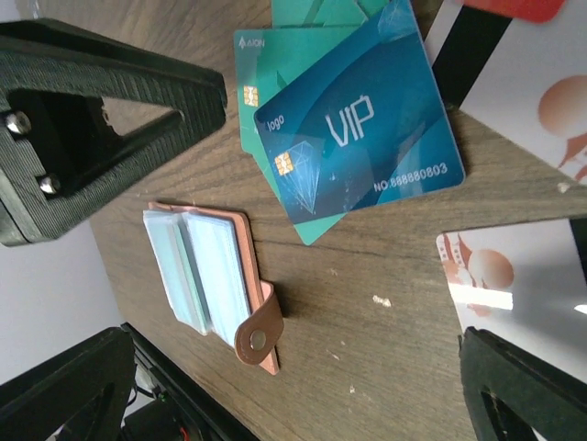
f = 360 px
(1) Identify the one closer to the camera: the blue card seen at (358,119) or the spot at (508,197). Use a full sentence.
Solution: Comparing how far the blue card seen at (358,119) and the spot at (508,197) are from the camera, the nearer is the spot at (508,197).
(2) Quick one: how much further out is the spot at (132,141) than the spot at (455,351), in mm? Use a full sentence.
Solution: The extra depth of the spot at (132,141) over the spot at (455,351) is 37mm.
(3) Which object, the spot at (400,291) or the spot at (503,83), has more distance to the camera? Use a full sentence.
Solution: Between the spot at (400,291) and the spot at (503,83), the object deeper in the scene is the spot at (400,291).
